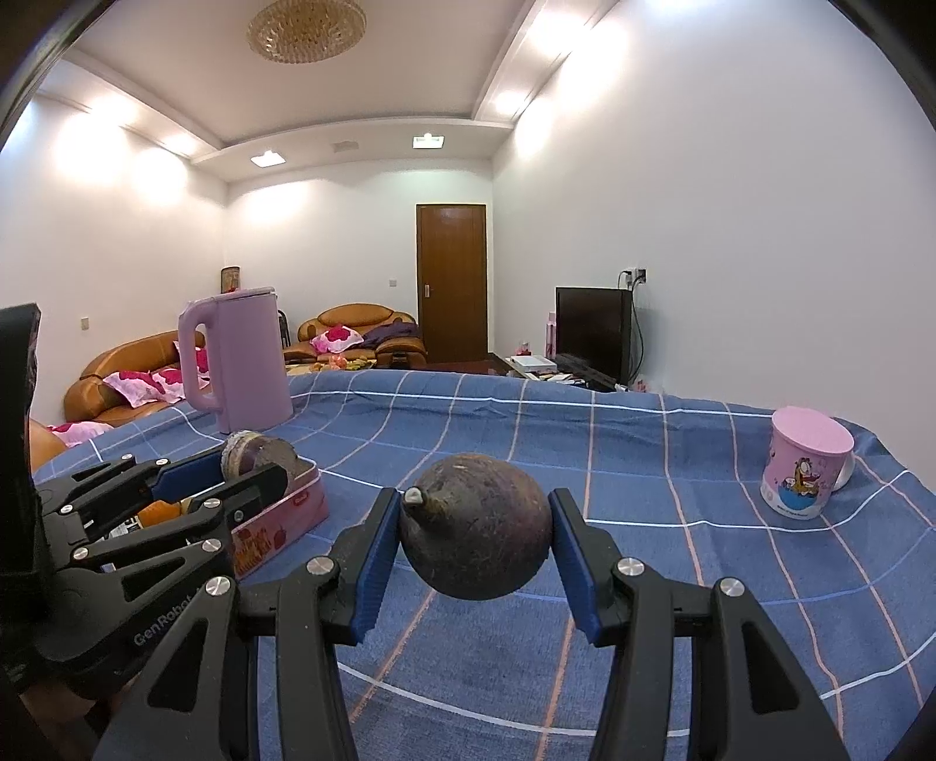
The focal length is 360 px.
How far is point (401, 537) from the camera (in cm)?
10.2
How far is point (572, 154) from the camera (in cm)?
191.8
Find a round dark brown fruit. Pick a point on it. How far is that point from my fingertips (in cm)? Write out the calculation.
Where the fingertips would meet: pixel (474, 502), depth ≈ 12.9 cm
Round dark brown fruit: pixel (475, 521), depth ≈ 9.2 cm
Forward = object depth - fingertip depth = 9.2 - 12.9 = -3.7 cm
Right of the fingertips ≈ 0.0 cm
Down from the fingertips ≈ -0.5 cm
Straight-line distance = √(forward² + right² + down²) = √((-3.7)² + 0.0² + (-0.5)²) = 3.7 cm
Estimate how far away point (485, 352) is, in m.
4.652
